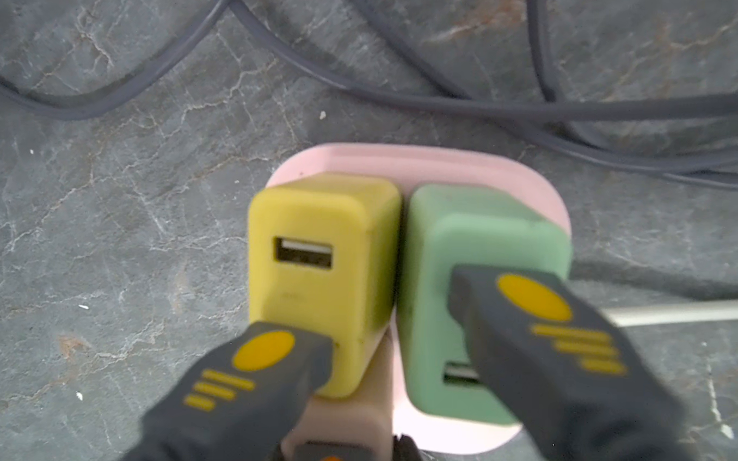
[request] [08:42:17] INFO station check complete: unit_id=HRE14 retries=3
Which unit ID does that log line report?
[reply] The log line reports unit ID HRE14.
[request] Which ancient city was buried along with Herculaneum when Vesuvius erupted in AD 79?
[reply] Pompeii
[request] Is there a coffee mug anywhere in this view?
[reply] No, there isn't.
[request] Checking: how far is the spot at (412, 98) from the pink charger at (348, 413)? Measure in millimetres. No need to be exact.
[reply] 98 millimeters.
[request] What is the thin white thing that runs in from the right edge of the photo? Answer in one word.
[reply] Cable
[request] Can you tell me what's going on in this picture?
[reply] Two dark grey gripper fingers with yellow markings are over yellow and green USB chargers on a pink base, with cords lying on a grey stone-like surface.
